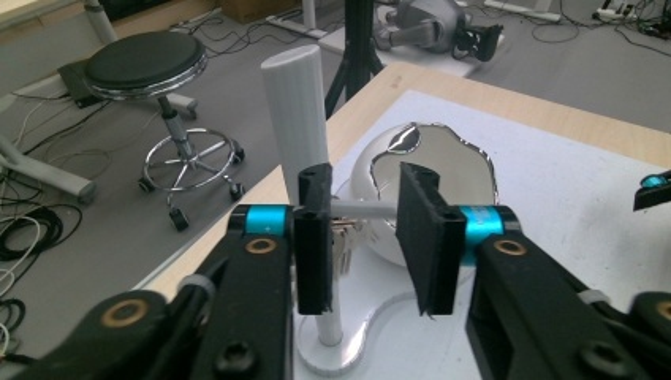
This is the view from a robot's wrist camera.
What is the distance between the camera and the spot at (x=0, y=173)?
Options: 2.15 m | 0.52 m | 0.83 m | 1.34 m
1.34 m
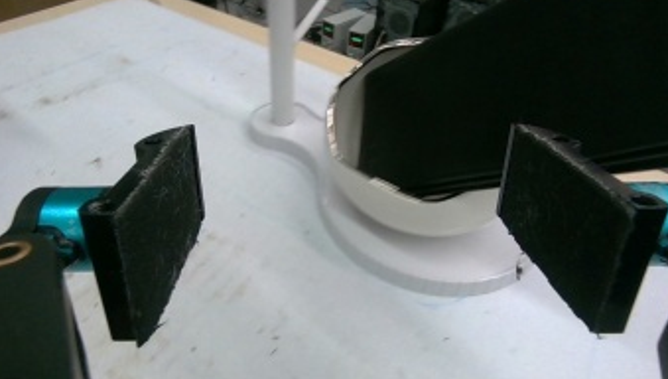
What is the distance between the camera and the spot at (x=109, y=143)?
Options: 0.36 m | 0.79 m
0.36 m
